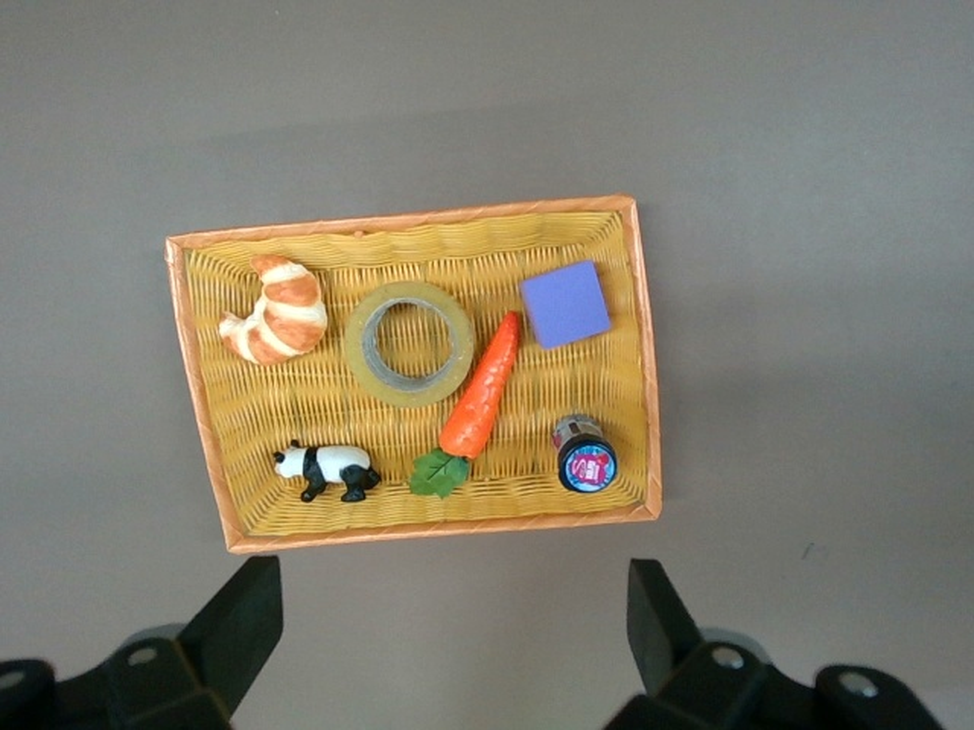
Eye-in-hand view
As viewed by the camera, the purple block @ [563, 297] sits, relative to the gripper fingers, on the right.
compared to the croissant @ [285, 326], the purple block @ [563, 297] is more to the right in this shot.
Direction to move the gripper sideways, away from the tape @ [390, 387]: right.
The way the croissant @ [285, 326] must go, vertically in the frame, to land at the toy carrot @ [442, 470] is down.
